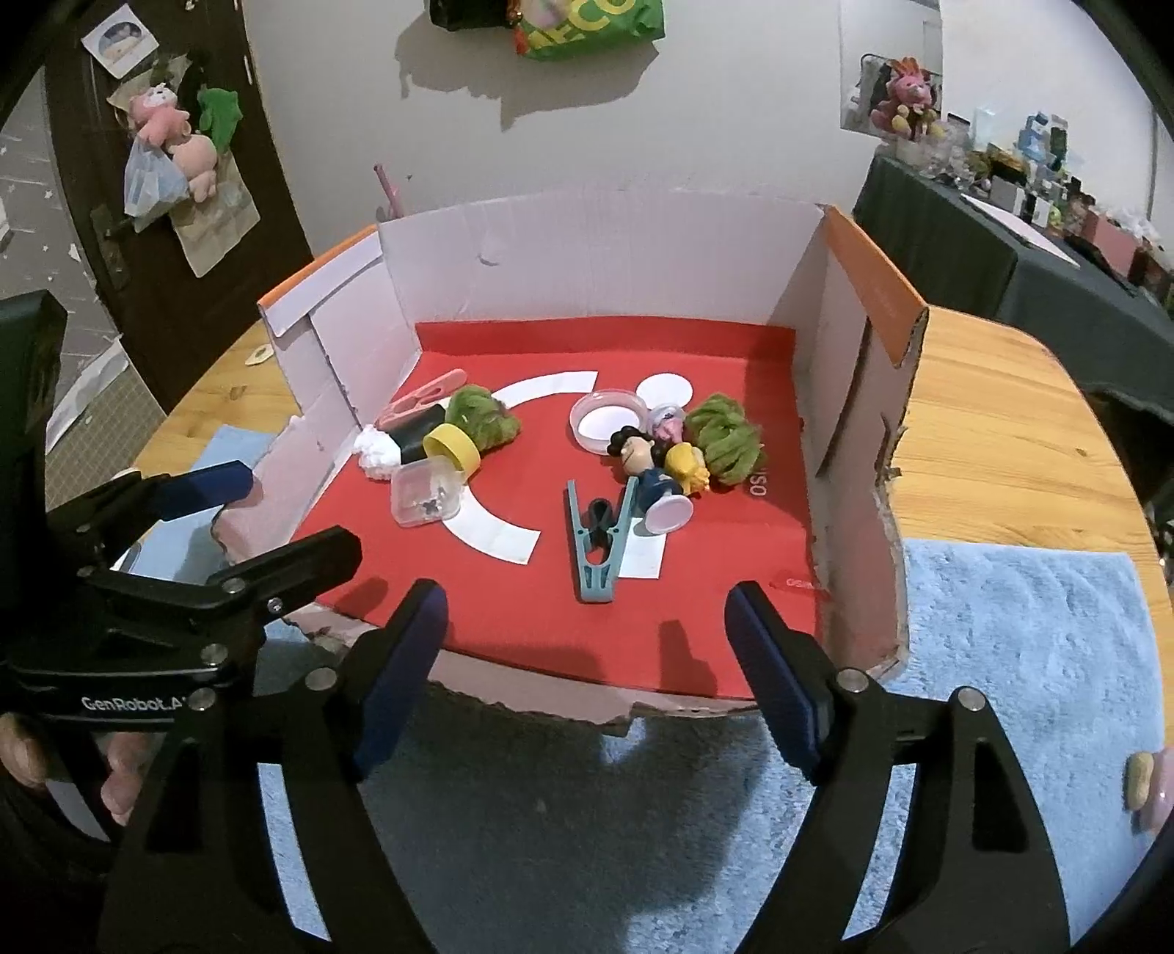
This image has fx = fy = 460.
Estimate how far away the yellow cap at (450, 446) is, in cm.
22.6
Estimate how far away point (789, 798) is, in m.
0.114
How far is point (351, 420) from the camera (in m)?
0.264
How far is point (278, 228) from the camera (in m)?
1.181
